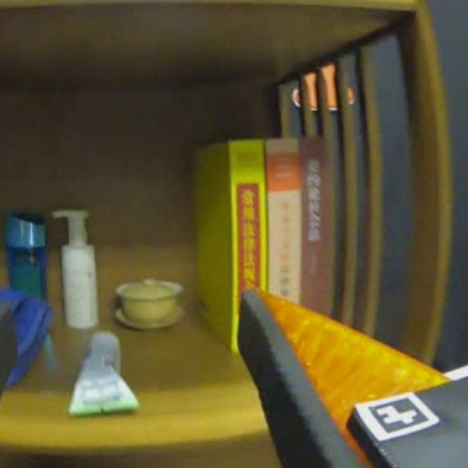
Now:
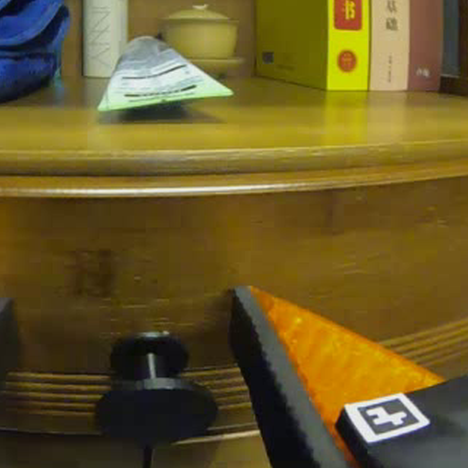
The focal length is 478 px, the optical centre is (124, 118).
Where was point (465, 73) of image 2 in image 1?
hidden
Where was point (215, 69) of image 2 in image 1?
[159, 327]
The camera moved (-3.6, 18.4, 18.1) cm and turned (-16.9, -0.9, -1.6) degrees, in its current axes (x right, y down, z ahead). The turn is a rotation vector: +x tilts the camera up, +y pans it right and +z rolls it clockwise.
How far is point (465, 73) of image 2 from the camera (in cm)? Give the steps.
Same point in image 1: hidden, so can't triangulate
Estimated depth ≈ 32.0 cm
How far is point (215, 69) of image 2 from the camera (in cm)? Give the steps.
Same point in image 1: (159, 327)
Lens distortion: too large to triangulate
Estimated depth ≈ 43.5 cm
